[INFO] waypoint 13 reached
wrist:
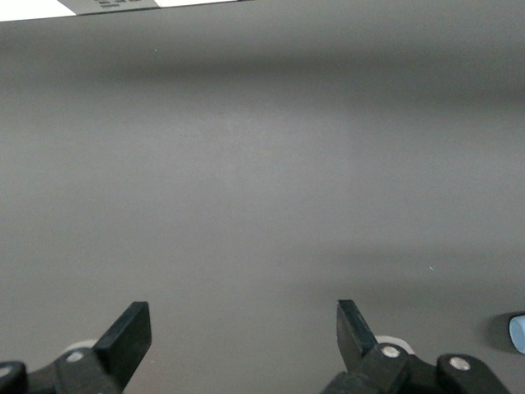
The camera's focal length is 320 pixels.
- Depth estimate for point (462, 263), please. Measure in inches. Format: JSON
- {"answer_in": 21.0}
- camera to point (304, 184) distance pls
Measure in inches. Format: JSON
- {"answer_in": 22.1}
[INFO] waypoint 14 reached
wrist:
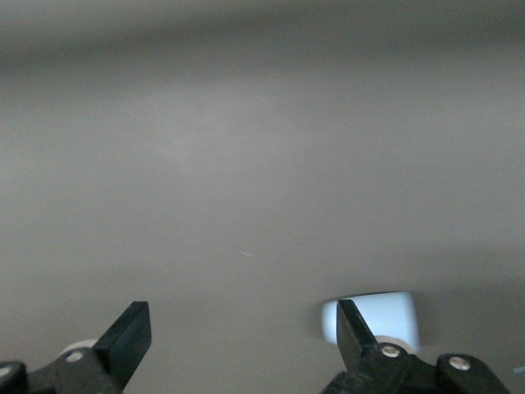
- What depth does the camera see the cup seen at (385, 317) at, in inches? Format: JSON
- {"answer_in": 17.8}
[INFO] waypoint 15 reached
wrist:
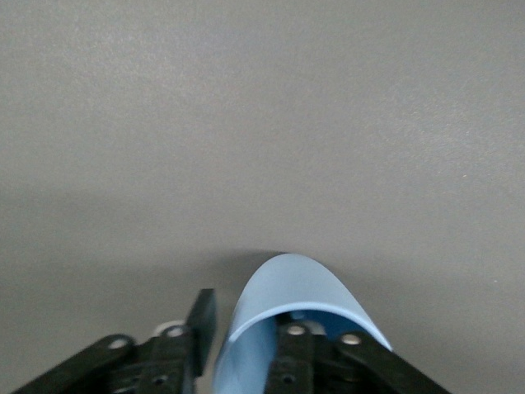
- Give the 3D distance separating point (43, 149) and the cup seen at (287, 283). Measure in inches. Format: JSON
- {"answer_in": 7.6}
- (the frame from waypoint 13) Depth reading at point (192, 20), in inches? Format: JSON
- {"answer_in": 22.7}
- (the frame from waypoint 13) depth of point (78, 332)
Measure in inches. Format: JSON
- {"answer_in": 25.3}
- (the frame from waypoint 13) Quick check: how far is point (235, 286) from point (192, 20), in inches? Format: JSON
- {"answer_in": 19.2}
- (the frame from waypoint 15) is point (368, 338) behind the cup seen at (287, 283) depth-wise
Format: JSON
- {"answer": false}
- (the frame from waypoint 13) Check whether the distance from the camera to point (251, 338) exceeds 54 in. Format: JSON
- {"answer": false}
